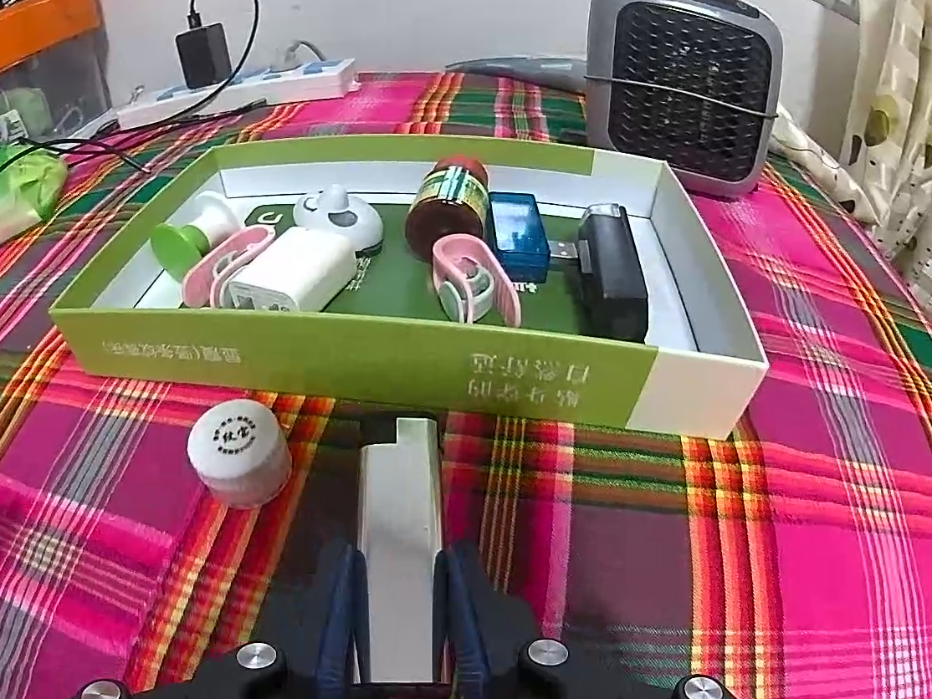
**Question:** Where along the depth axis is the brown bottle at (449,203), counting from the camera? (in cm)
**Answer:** Approximately 18.3 cm.

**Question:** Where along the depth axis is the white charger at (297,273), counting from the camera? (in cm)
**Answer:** Approximately 17.5 cm.

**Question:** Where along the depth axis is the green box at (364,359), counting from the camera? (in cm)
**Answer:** Approximately 14.5 cm.

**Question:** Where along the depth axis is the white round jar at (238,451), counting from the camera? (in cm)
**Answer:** Approximately 13.2 cm.

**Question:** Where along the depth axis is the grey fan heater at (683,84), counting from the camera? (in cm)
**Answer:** Approximately 20.1 cm.

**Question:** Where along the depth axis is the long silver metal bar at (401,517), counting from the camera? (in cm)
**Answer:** Approximately 12.5 cm.

